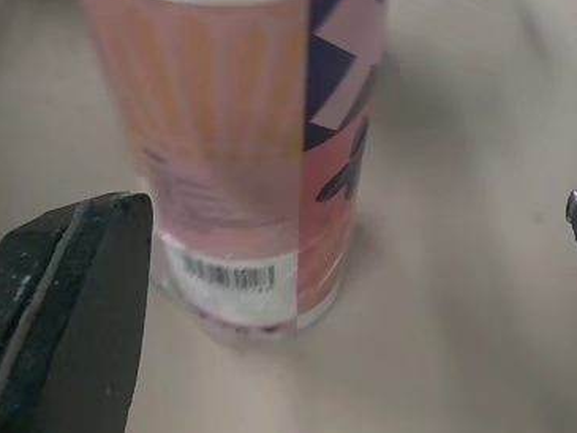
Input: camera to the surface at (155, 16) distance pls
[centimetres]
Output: 10.2 cm from the camera.
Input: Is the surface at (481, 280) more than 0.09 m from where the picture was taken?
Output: Yes.
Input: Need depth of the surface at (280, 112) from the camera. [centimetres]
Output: Maybe 11.9 cm.
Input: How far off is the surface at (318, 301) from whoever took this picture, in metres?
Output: 0.198 m.
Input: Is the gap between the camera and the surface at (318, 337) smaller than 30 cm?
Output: Yes.
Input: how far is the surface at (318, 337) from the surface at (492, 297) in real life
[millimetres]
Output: approx 61 mm
